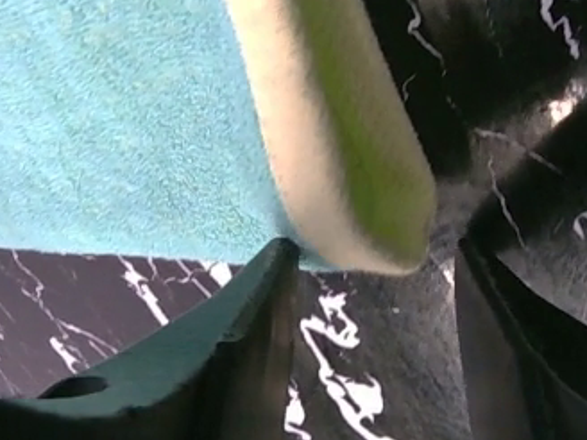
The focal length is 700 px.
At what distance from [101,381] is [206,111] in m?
0.082

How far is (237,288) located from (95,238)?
0.109 m

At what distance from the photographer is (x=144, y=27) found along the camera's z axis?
146 mm

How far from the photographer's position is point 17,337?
363 millimetres

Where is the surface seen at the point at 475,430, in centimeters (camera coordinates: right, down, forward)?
(3.0, 3.5, 11.7)

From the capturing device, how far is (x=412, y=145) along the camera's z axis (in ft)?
0.421

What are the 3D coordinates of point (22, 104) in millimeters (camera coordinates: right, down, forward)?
(-71, -31, 193)

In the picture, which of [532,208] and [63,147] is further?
[63,147]

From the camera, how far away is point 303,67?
114mm

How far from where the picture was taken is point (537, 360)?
8.1 cm

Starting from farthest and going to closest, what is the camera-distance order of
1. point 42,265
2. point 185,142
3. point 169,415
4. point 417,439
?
point 42,265 > point 417,439 > point 185,142 > point 169,415

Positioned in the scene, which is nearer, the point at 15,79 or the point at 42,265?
the point at 15,79

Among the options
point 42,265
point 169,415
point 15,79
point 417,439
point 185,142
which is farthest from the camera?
point 42,265

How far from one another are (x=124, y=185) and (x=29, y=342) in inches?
7.91

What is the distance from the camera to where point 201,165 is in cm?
16.3

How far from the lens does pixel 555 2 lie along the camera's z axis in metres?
0.103

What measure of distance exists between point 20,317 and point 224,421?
0.934 ft

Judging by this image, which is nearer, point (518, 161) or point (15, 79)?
point (518, 161)

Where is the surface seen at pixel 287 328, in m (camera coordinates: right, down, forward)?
(-0.001, 0.020, 0.135)

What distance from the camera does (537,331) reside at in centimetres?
9.1

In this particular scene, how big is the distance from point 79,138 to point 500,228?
111mm

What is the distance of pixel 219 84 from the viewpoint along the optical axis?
143mm

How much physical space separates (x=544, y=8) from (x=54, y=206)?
0.159m
